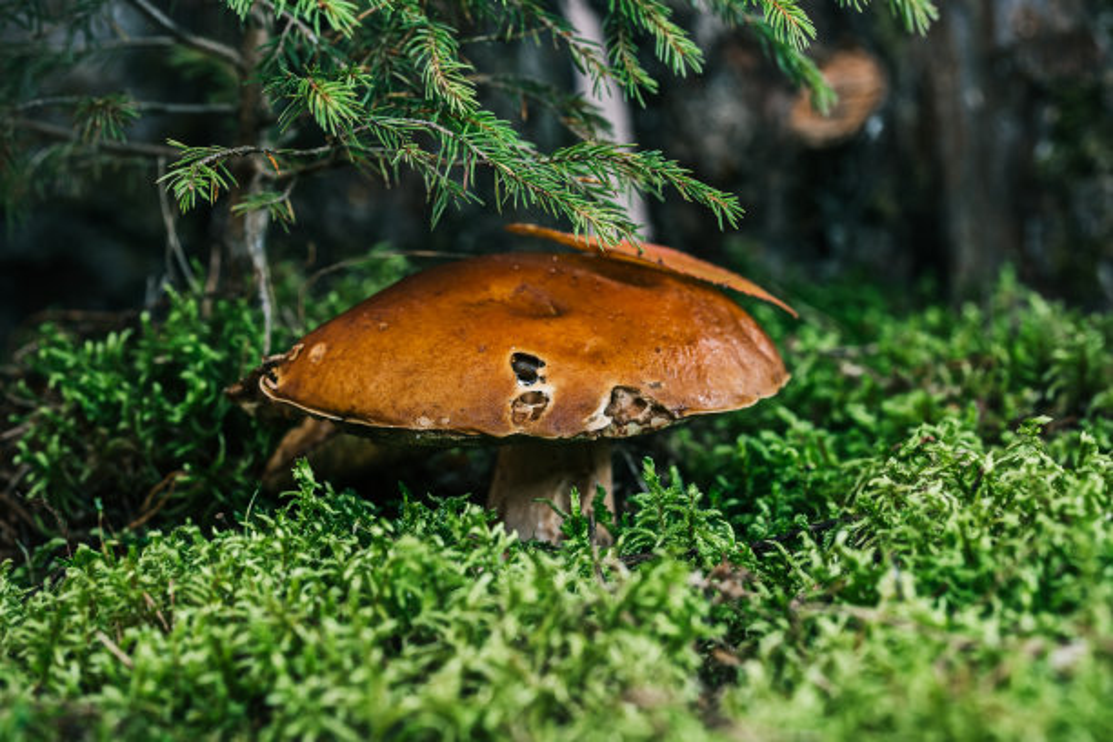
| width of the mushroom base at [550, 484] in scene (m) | 0.03 |
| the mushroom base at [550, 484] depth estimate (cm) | 32 |
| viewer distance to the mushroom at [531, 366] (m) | 0.27 |
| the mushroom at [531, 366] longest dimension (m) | 0.12 |
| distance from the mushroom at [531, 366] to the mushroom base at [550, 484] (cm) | 5 |
